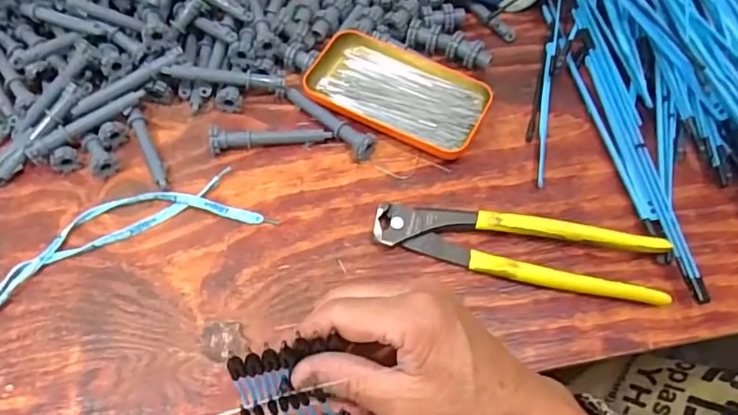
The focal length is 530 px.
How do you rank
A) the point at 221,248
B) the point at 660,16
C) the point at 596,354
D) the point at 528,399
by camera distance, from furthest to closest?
the point at 660,16
the point at 221,248
the point at 596,354
the point at 528,399

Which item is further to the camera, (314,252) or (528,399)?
(314,252)

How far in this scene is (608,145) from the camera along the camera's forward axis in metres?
0.426

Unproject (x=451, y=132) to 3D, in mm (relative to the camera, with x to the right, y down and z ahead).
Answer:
(67, -60, 431)

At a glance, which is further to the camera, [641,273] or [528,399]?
[641,273]

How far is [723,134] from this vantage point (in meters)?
0.434

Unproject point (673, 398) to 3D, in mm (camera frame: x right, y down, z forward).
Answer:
(398, 250, 699)

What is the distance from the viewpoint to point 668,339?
0.364 m

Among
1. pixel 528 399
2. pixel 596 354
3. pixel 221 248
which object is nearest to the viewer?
pixel 528 399

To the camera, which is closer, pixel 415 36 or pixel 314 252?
pixel 314 252

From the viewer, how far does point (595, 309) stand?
1.222ft

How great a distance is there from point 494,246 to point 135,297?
0.259m

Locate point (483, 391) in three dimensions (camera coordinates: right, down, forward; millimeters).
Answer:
(56, 89, 258)

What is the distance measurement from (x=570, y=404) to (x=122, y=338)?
0.284 metres

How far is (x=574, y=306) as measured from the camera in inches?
14.72

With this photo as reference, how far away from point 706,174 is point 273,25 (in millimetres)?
374

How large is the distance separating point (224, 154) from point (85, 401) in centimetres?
20.0

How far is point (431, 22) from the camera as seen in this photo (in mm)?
473

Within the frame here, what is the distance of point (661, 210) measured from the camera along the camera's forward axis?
1.283ft

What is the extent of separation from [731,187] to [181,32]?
46.9 cm

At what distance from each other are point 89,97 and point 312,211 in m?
0.199

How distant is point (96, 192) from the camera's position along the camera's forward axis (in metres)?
0.413

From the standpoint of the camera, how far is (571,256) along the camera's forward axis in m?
0.392
